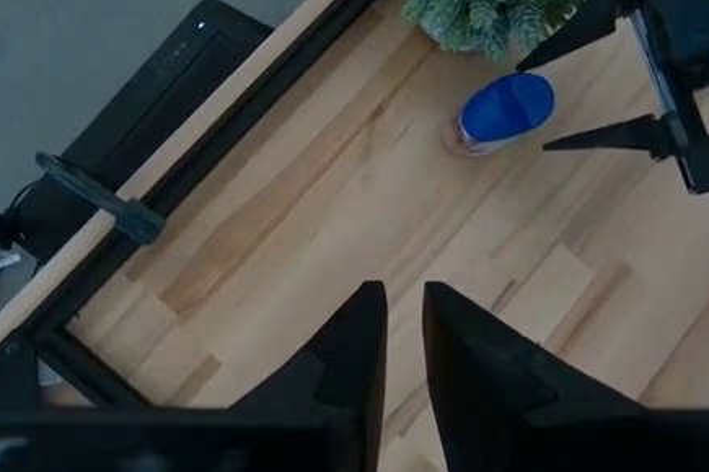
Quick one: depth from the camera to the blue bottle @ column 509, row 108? I'd estimate 35.4cm.
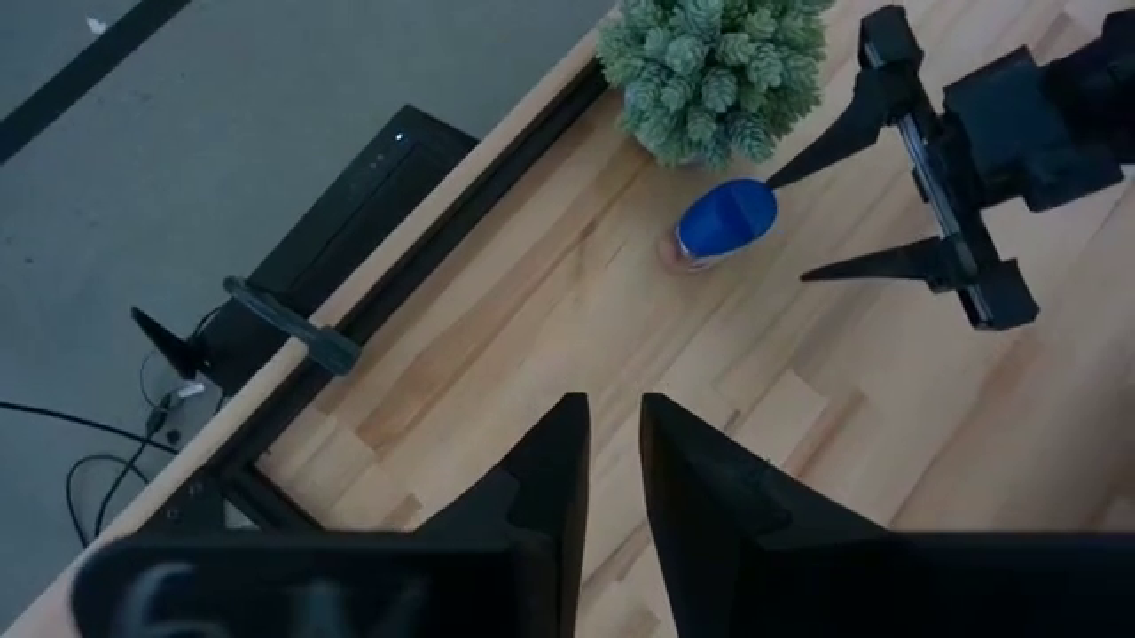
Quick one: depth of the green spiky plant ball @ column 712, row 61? I'd estimate 34.6cm.
